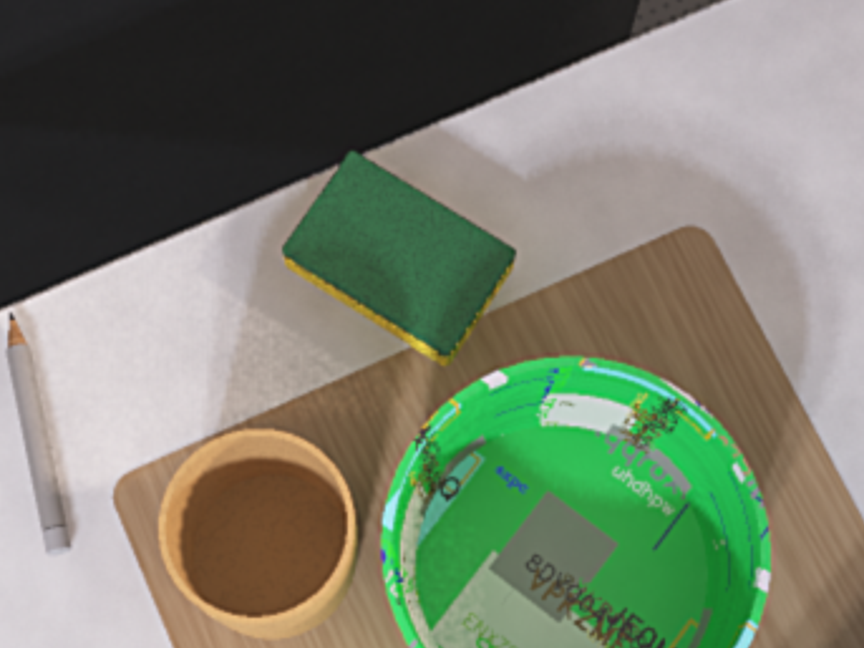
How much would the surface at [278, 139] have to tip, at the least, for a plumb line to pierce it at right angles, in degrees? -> 90°
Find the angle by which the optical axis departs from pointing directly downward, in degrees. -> 16°
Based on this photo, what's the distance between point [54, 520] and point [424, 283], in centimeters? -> 19 cm
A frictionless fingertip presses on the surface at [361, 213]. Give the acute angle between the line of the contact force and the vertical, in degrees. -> 0°
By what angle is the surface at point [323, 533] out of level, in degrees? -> 0°
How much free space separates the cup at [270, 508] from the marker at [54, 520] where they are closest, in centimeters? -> 5 cm
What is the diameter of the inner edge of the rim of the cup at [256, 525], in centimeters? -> 7 cm
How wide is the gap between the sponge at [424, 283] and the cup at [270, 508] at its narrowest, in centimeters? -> 7 cm
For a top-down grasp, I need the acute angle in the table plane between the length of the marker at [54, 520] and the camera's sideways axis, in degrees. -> 75°
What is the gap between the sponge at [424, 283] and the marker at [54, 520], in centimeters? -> 12 cm
